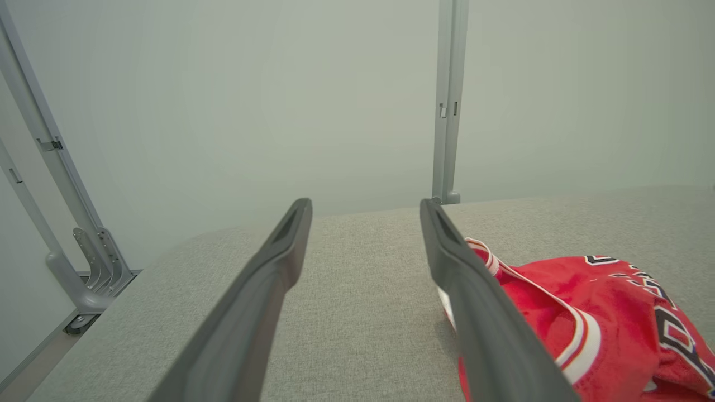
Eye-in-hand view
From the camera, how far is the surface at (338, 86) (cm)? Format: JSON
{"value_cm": 66.9}
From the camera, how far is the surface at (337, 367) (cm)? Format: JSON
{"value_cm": 23.3}
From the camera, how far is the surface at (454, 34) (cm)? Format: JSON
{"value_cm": 64.7}
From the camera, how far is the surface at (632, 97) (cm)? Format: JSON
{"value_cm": 73.2}
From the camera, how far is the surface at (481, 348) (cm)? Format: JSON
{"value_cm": 6.1}
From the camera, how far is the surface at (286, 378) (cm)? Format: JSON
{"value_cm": 22.8}
